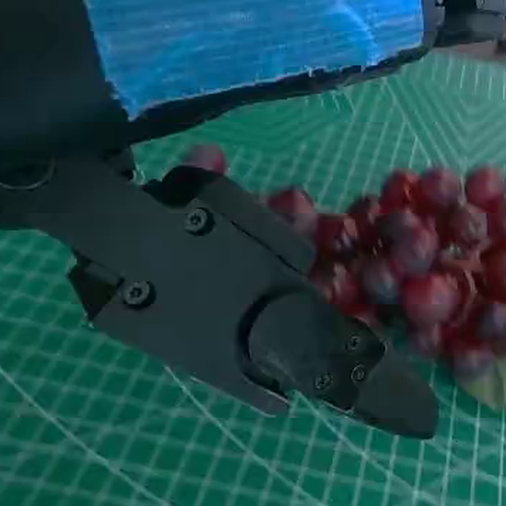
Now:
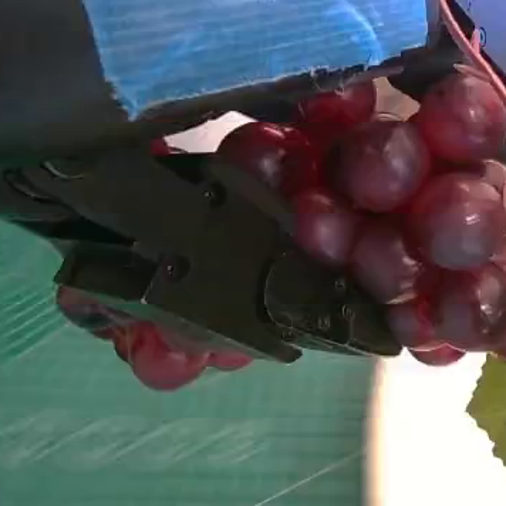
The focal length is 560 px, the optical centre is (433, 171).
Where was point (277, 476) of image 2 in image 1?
out of view
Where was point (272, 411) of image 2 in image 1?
out of view
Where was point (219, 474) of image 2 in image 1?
hidden
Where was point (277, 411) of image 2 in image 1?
out of view
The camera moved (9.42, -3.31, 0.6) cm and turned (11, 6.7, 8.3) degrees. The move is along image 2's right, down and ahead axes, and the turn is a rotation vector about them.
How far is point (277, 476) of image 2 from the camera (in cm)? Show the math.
Same point in image 1: out of view, so can't triangulate
Estimated depth ≈ 23.6 cm
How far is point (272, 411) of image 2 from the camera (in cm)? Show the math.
Same point in image 1: out of view, so can't triangulate
Estimated depth ≈ 26.4 cm
